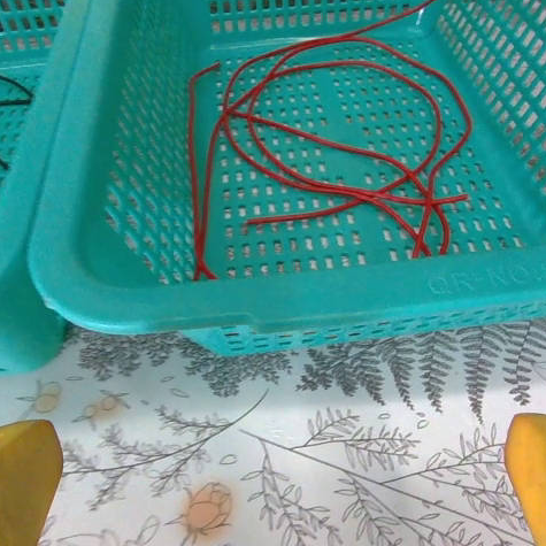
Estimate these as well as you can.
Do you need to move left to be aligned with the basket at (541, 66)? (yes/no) No
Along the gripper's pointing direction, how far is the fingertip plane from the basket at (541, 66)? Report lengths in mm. 206
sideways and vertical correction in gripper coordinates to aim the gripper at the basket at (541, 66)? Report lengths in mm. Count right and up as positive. (150, 70)
